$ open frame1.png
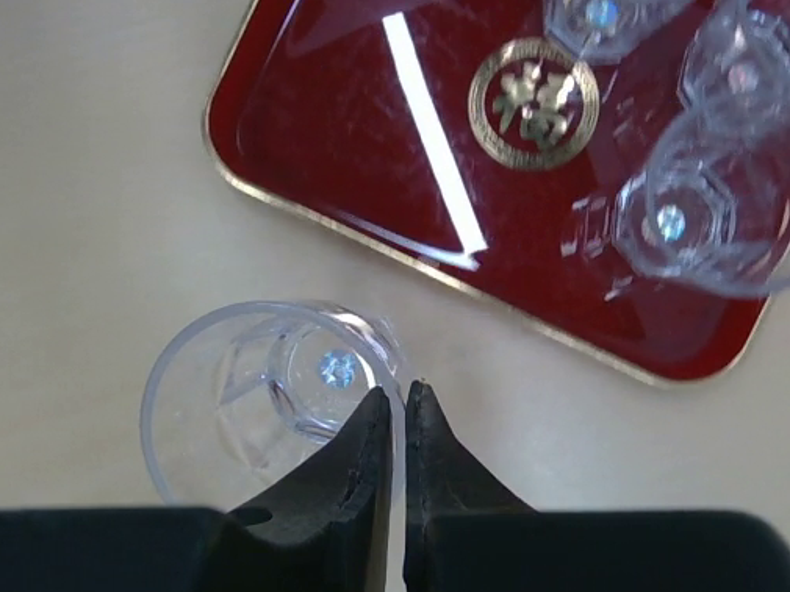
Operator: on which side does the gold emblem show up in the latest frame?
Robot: right
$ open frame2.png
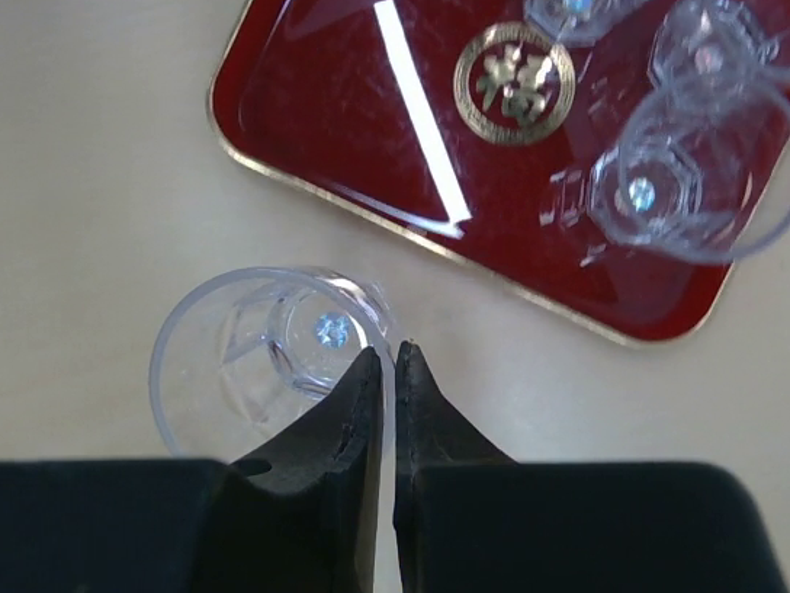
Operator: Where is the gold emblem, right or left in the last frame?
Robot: right
